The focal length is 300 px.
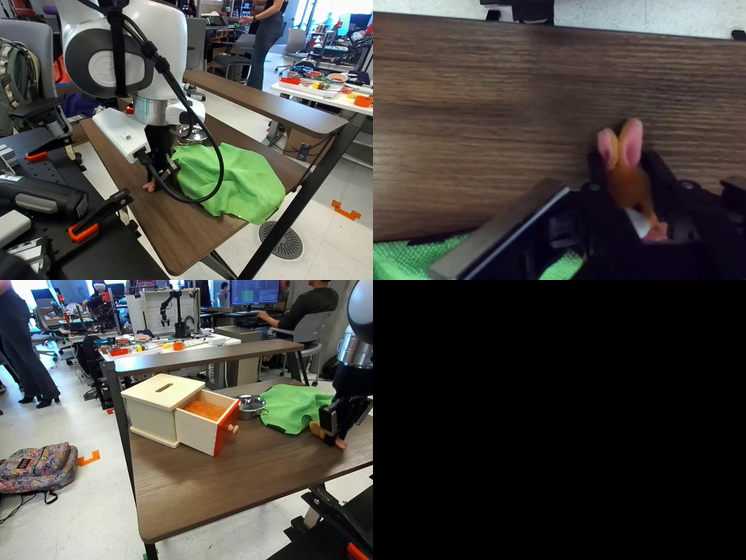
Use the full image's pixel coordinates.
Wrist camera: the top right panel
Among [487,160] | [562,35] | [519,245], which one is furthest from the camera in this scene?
[487,160]

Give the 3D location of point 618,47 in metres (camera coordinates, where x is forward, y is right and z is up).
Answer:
(0.155, 0.031, 0.048)

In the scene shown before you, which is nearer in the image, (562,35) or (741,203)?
(741,203)

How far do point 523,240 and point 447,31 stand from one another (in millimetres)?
113

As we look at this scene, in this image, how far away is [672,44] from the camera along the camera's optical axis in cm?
15.4

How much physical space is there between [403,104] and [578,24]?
2.447ft

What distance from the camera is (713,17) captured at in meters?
0.810

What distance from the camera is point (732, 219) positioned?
11.0cm

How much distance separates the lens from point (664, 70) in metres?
0.158

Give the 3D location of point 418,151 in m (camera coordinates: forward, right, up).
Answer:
(0.173, -0.078, -0.006)

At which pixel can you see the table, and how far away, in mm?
(456, 116), 167 mm

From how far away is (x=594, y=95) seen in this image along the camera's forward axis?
0.533 feet

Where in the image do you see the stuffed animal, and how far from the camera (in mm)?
(629,184), 131 mm

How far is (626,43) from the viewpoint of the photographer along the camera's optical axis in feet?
0.506

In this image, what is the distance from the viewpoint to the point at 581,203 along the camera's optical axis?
0.381 ft

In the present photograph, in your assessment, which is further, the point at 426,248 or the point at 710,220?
the point at 426,248

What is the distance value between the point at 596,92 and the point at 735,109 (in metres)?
0.078

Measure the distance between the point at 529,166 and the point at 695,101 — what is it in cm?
10.0

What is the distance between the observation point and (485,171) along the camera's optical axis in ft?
0.578
